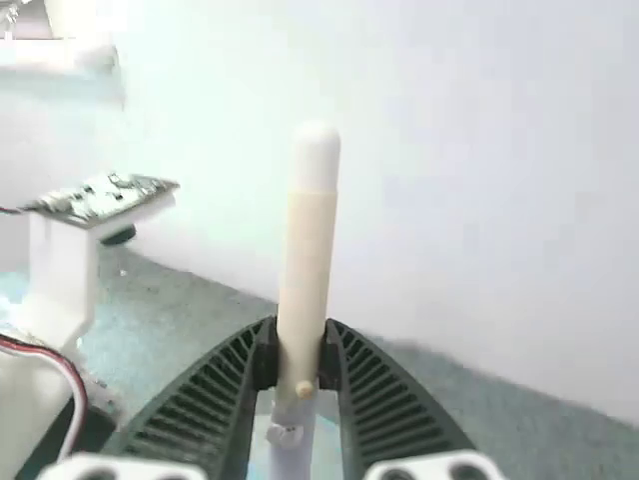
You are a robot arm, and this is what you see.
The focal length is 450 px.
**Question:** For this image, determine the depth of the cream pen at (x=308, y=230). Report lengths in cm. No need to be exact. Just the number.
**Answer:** 11

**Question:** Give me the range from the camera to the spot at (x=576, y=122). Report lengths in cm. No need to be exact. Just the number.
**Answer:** 33

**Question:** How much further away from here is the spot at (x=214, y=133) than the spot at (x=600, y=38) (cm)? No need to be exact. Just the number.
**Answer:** 20

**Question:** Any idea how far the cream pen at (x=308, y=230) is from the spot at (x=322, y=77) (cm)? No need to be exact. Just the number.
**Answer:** 33

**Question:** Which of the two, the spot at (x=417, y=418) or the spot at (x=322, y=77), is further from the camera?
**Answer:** spot at (x=322, y=77)

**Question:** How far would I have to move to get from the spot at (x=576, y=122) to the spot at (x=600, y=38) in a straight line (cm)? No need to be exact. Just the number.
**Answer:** 6

